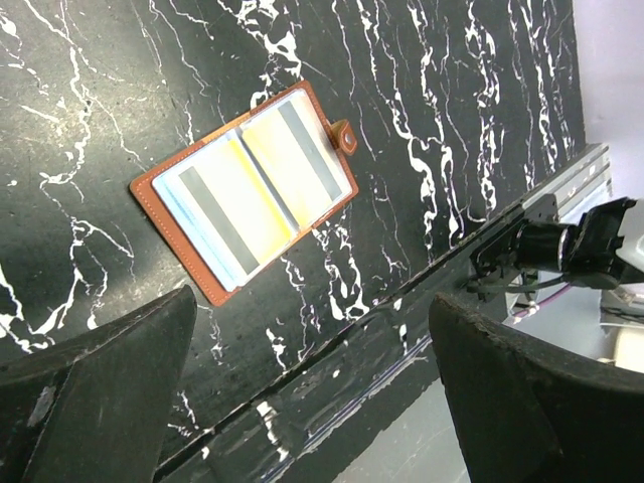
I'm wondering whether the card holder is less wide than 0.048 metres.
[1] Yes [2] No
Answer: 2
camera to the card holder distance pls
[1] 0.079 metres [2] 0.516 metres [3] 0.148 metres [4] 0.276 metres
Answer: 4
